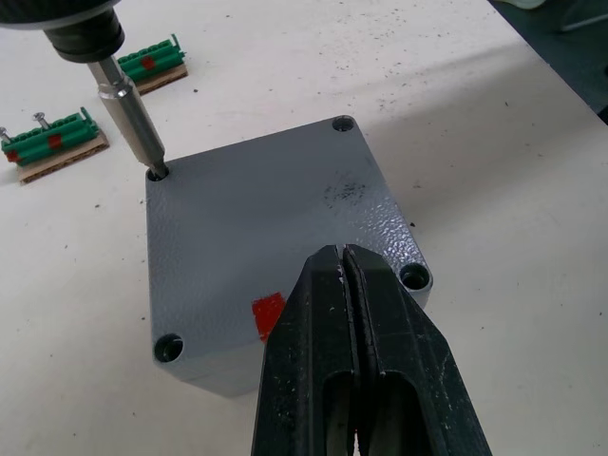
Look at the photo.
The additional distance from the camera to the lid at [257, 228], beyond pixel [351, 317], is 4 centimeters.
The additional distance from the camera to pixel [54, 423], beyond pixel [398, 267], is 3 centimeters.
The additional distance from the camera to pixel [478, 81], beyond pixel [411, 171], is 3 centimeters.
